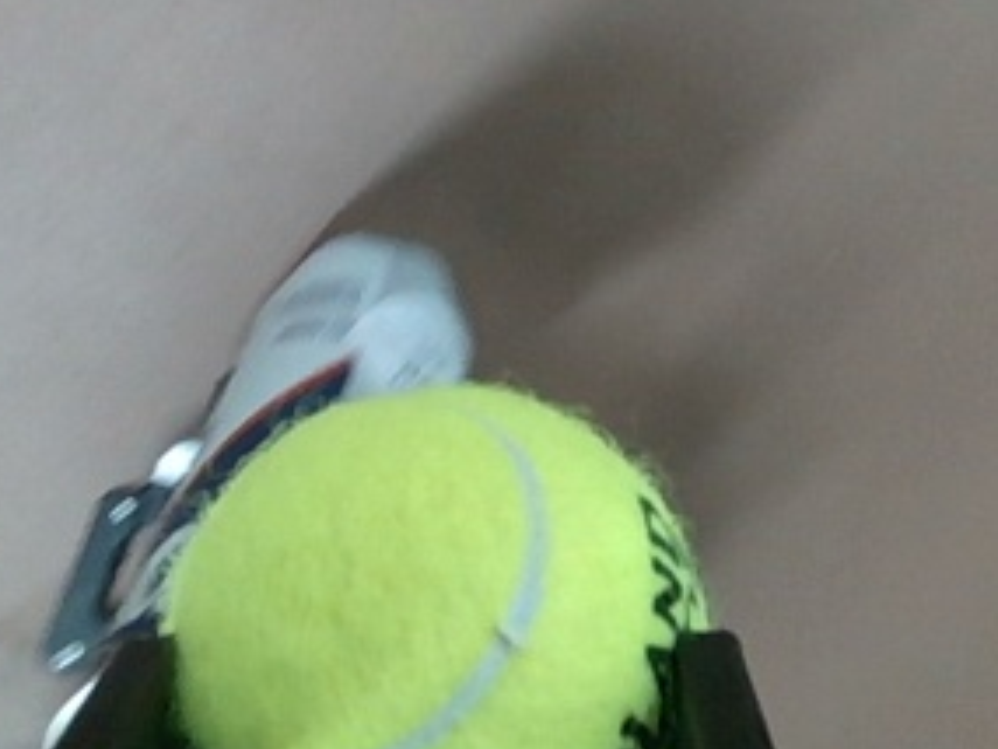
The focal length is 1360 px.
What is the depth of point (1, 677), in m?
0.594
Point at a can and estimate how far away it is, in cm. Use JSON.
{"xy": [327, 341], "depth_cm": 41.4}
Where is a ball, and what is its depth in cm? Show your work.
Position in the image: (414, 663)
Opposite edges: (180, 709), (662, 690)
Span in pixels = √((662 − 180)² + (709 − 690)²) = 482 px
Physical span ≈ 5.3 cm
Distance = focal length × physical span / span in pixels = 1360 × 5.3 / 482 = 15.0 cm
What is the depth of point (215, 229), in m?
0.491
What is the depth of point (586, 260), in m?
0.488
